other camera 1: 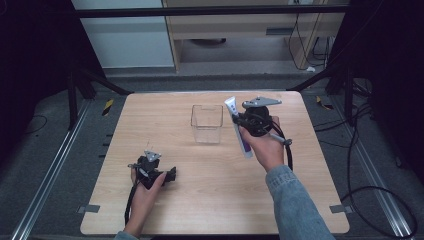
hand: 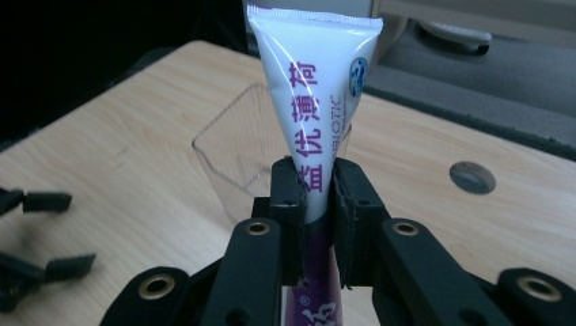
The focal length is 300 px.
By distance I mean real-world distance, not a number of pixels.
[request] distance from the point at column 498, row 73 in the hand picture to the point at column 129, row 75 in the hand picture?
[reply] About 185.2 centimetres.
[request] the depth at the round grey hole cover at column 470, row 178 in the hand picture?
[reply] That's 34.2 centimetres.
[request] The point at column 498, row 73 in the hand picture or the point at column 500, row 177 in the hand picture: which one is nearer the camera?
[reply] The point at column 500, row 177 in the hand picture, I think.
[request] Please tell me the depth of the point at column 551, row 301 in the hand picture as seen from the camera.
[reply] About 5.3 centimetres from the camera.
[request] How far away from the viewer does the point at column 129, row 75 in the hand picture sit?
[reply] 151.0 centimetres, roughly.
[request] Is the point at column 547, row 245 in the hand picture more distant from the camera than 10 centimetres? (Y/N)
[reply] Y
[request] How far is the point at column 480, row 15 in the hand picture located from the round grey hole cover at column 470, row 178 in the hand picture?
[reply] Around 103.9 centimetres, point to point.
